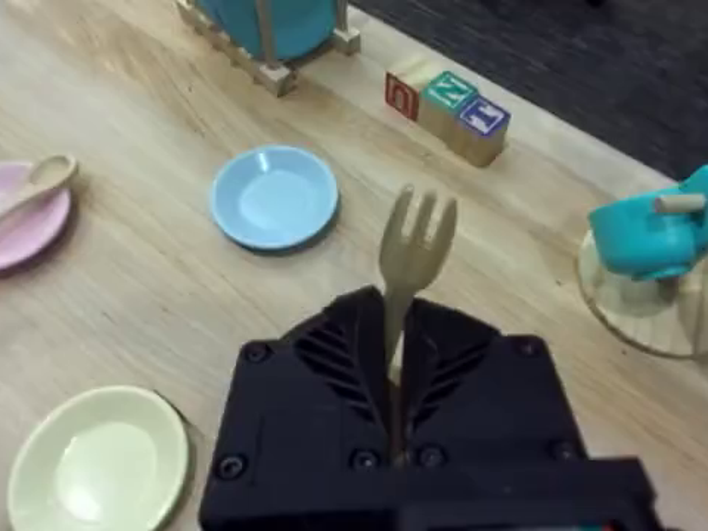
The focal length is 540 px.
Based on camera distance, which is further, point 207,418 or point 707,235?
point 207,418

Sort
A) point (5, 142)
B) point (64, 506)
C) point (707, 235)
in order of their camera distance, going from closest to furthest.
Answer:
point (707, 235), point (64, 506), point (5, 142)

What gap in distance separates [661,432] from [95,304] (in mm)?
320

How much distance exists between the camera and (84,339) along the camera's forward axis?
0.307 meters

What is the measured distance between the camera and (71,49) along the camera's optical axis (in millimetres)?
421

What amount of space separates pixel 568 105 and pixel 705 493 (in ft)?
4.872

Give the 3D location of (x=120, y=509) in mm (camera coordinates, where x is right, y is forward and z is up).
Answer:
(-109, 261, -114)

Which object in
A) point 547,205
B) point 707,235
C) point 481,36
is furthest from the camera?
point 481,36

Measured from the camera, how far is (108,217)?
13.63 inches

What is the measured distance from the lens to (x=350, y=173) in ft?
1.190

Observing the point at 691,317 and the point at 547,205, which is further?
the point at 547,205

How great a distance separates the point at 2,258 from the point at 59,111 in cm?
12.4

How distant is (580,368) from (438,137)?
0.181m

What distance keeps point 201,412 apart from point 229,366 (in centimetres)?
2.7

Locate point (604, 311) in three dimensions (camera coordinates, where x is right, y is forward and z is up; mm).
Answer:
(145, 304, -27)

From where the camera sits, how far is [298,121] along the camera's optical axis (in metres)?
0.385

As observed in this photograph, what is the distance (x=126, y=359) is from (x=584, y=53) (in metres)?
1.765

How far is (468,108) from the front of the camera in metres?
0.351

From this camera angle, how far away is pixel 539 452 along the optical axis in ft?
0.359

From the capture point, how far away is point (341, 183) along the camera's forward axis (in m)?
0.359

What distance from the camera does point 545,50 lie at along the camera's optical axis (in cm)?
167.0

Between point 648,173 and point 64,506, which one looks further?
point 648,173

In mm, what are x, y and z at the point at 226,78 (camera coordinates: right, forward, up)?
(-94, 406, 139)
